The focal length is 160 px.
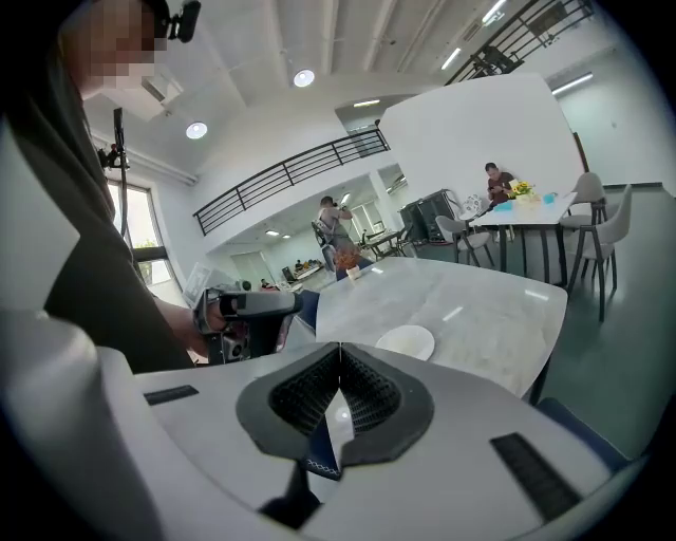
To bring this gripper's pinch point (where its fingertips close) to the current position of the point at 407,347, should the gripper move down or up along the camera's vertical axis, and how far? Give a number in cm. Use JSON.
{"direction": "down", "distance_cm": 15.1}

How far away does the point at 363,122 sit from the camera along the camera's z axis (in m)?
4.94

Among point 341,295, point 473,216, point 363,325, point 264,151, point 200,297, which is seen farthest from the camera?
point 264,151

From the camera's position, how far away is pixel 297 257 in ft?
23.63

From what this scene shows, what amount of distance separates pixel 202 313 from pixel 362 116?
7258 mm

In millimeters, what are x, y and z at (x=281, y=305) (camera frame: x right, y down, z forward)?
(-71, 49, 183)

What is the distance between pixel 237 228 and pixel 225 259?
1.48m

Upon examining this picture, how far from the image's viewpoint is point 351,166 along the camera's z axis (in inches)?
156.56

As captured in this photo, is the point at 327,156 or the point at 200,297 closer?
the point at 200,297

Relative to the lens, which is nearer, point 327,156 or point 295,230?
point 327,156

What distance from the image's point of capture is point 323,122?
12.259ft

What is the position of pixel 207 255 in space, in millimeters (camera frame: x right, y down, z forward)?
(-3830, -301, 3832)

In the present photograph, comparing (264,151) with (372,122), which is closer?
(264,151)

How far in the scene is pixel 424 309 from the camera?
0.47 meters

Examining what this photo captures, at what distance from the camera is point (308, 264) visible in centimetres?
731.4

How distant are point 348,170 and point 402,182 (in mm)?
3004

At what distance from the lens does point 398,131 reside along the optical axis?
325.0 centimetres

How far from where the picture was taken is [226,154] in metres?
3.54

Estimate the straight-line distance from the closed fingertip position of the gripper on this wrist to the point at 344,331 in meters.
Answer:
0.48

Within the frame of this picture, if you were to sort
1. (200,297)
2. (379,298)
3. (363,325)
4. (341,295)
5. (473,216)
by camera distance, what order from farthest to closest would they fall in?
(473,216) → (341,295) → (379,298) → (363,325) → (200,297)

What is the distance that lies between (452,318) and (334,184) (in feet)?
14.22

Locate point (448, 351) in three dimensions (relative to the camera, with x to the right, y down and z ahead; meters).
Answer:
(0.234, 0.187, 0.285)

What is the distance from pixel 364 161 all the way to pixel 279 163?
7.718ft

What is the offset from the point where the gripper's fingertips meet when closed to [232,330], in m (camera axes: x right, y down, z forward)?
(-0.139, 0.034, 0.078)

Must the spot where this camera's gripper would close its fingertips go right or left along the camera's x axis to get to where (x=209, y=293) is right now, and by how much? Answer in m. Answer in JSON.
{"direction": "left", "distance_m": 0.162}

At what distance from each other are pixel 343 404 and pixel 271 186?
4.71 meters

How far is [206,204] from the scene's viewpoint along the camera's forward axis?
370.7 centimetres
